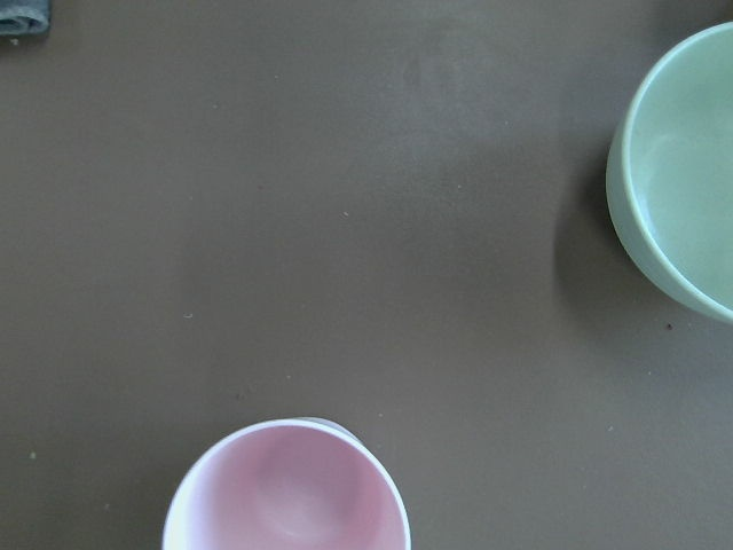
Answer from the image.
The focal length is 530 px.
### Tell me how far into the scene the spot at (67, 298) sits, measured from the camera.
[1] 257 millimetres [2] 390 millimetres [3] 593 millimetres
1

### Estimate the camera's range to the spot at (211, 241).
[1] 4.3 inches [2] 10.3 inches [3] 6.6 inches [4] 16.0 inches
2

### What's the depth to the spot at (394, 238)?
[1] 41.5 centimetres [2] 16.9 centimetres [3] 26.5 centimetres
3

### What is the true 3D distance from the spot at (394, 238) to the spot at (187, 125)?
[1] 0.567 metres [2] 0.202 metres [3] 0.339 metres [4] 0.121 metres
4

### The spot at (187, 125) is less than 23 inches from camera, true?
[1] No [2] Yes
2

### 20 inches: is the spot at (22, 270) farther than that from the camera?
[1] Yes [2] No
2

